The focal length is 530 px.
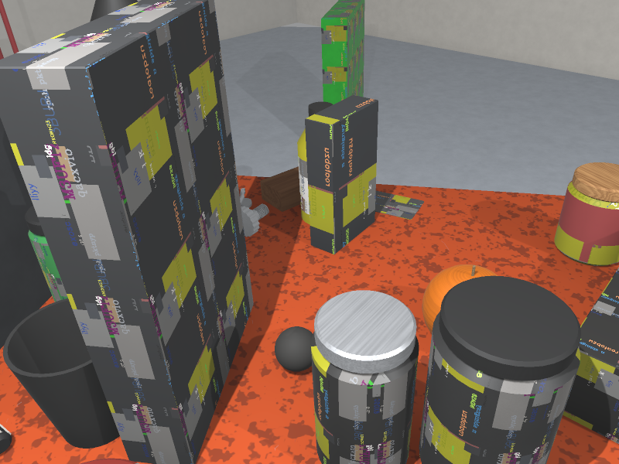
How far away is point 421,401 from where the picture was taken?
0.44 m

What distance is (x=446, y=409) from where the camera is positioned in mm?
330

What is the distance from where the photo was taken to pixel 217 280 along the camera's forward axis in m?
0.43

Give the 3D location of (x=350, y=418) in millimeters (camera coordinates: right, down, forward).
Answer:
(26, 120, 337)

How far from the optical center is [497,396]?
0.973 feet

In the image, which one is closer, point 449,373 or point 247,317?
point 449,373

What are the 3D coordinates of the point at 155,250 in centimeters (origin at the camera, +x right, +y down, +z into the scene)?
(-9.2, 1.1, 31.6)

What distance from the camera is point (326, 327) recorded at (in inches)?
13.09

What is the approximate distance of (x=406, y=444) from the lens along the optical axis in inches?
14.72

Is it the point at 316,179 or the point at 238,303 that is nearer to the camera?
the point at 238,303

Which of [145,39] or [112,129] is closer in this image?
[112,129]

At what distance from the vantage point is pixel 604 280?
0.57 meters

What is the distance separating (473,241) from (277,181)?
0.899 feet

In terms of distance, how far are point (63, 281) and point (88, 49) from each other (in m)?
0.13

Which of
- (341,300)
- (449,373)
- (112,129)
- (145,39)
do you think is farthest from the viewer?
(341,300)

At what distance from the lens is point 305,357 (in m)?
0.46

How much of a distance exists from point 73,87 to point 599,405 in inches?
16.32

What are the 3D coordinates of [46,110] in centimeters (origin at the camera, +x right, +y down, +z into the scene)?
(-12.5, -5.8, 25.1)

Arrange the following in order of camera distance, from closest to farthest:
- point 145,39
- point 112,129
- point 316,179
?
point 112,129, point 145,39, point 316,179

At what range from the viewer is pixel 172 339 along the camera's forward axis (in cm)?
34.7

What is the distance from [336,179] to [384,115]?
2343 mm

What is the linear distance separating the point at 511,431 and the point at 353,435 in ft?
0.32

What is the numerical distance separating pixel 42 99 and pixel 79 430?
0.878 feet
